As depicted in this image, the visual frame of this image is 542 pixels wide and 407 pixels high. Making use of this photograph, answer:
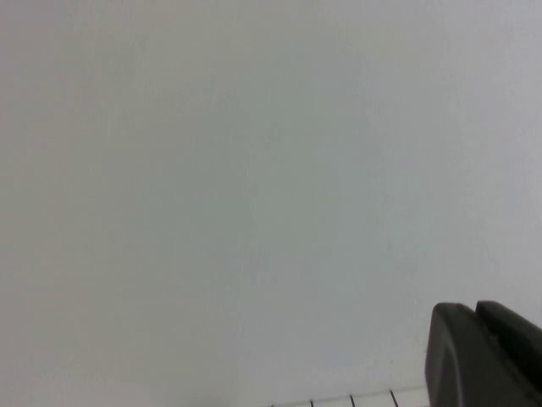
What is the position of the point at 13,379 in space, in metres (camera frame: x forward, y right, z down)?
(0.555, -0.273, 0.182)

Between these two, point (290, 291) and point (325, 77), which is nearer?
point (325, 77)

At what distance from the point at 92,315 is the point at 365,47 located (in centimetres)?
37.8

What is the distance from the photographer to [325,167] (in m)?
0.50

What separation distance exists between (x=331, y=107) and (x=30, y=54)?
0.27 metres

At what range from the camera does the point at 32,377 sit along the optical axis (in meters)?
0.56

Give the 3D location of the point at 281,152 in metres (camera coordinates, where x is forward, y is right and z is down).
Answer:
(0.489, 0.013, -0.056)

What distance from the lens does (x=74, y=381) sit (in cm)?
56.2

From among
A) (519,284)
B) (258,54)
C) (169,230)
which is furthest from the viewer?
(519,284)

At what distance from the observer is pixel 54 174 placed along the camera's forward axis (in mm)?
478

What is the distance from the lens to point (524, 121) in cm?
50.2

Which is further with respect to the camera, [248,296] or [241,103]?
[248,296]

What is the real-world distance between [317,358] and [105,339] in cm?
23.3

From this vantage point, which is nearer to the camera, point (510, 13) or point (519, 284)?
point (510, 13)

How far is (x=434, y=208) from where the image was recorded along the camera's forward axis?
0.53 metres

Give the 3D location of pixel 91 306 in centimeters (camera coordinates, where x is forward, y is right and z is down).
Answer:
(53.1, -18.2, 9.9)

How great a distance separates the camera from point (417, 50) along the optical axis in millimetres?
466

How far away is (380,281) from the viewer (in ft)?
1.81

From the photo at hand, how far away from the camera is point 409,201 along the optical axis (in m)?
0.52

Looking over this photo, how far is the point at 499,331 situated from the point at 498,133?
1.501 ft

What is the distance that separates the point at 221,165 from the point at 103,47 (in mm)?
144

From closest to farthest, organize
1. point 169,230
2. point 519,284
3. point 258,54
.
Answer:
point 258,54, point 169,230, point 519,284

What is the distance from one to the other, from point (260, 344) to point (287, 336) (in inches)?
1.24
